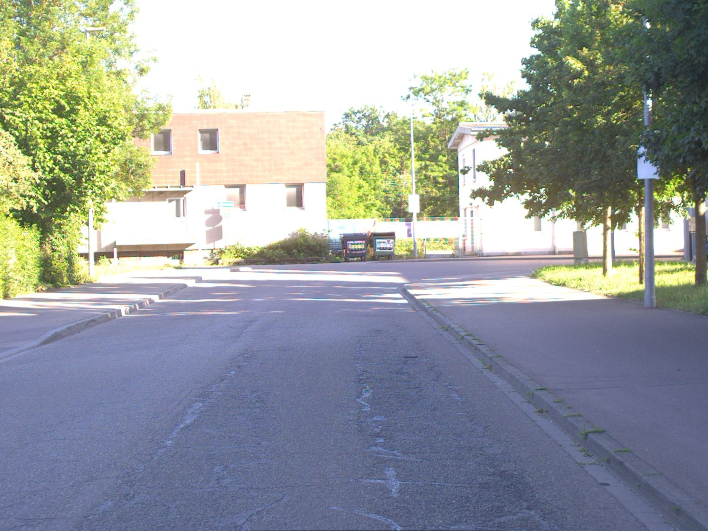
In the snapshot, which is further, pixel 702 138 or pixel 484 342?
pixel 484 342

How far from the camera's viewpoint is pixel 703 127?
19161mm

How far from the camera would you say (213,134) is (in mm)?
75691

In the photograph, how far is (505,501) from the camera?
9.05 meters

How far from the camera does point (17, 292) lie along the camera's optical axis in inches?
1491

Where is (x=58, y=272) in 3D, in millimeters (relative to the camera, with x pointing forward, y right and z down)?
(44572, -8704, 198)

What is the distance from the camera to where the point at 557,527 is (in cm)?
834

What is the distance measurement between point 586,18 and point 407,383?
64.5 feet

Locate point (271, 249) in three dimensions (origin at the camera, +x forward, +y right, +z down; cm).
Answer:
(7526, -407, -79)

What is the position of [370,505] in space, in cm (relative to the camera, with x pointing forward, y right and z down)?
(882, 9, 138)

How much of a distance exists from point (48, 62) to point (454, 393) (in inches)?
1581

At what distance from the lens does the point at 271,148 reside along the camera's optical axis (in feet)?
249

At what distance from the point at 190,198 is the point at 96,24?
1952cm

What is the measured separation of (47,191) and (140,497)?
27571 millimetres

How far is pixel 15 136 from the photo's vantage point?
1457 inches

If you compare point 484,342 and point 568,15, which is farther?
point 568,15

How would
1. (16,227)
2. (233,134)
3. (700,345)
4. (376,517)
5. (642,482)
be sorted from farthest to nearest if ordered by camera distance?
1. (233,134)
2. (16,227)
3. (700,345)
4. (642,482)
5. (376,517)

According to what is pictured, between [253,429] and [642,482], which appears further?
[253,429]

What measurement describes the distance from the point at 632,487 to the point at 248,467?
2559 mm

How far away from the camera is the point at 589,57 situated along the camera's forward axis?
3392 centimetres

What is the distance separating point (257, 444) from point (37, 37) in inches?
1718

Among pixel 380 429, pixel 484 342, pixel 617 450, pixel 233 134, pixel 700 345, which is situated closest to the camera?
pixel 617 450

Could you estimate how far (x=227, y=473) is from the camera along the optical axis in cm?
1000
